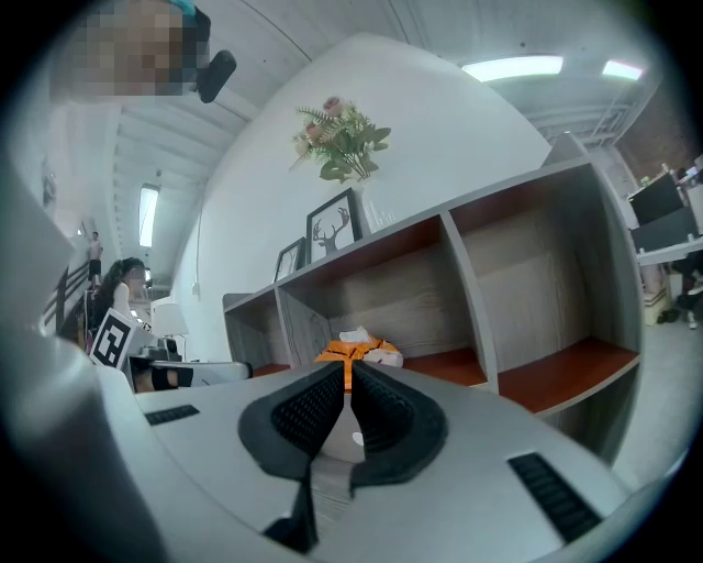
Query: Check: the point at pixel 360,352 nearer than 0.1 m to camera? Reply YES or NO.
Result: NO
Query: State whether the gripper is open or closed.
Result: The gripper looks closed or nearly closed, with its two black fingers close together.
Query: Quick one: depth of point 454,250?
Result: around 0.176 m
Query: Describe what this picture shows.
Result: A fisheye view from a gripper shows a grey-framed shelf unit against a white wall, with an orange and white item in one compartment, and framed pictures and a vase of flowers on top.
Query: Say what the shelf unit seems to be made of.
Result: Wood or wood-effect board
